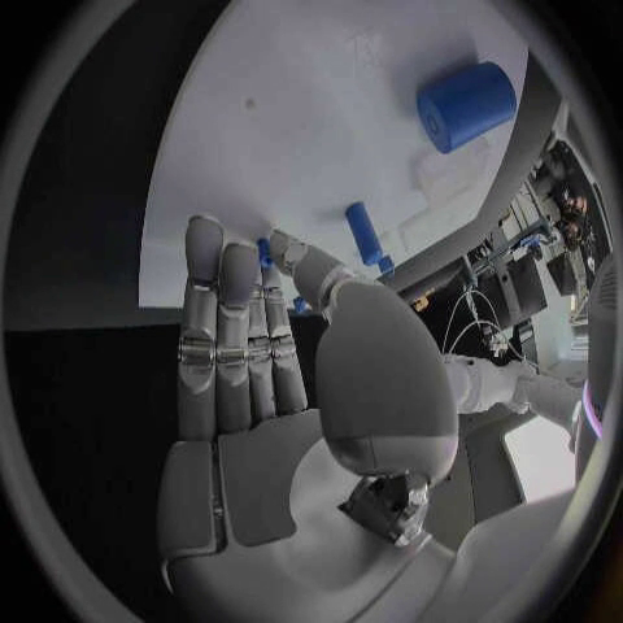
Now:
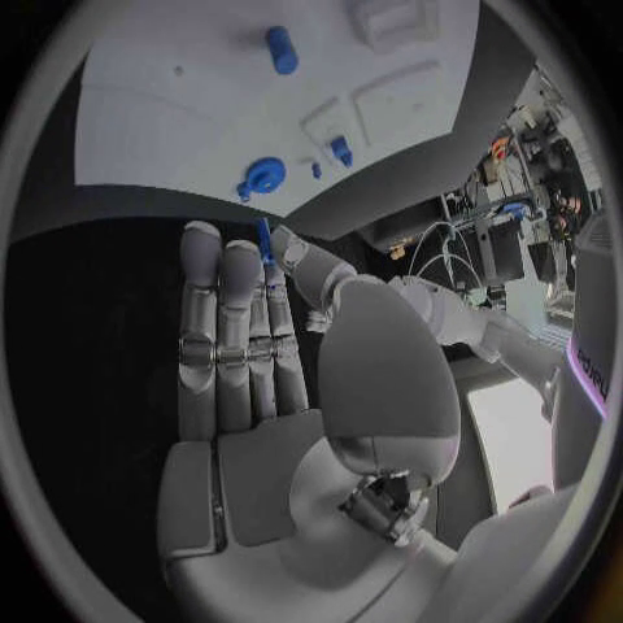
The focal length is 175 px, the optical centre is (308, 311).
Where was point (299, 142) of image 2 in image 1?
[351, 265]
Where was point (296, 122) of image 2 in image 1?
[352, 254]
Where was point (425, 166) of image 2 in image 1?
[450, 245]
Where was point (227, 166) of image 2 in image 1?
[287, 289]
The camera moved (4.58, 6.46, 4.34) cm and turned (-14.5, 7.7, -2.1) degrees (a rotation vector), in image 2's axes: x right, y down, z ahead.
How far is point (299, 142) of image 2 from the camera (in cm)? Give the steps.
Match in image 1: (351, 265)
Lens distortion: too large to triangulate
Depth by eye ≈ 19.0 cm
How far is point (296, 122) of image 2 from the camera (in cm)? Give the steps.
Match in image 1: (352, 254)
Lens distortion: too large to triangulate
Depth by eye ≈ 15.9 cm
